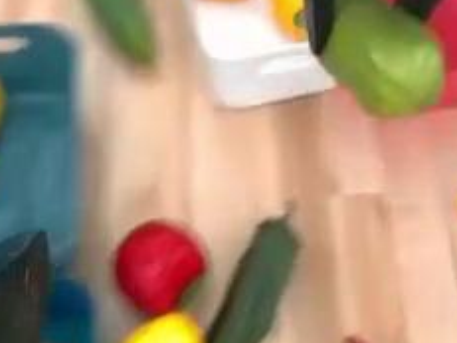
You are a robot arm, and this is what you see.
Is the red fruit at pixel (161, 262) more than 90 millimeters in width?

nope

Toward which side of the image, left or right, must the cucumber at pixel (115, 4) move to be horizontally centred?

right

In the image, should the red fruit at pixel (161, 262) move up or down to reach the cucumber?

up

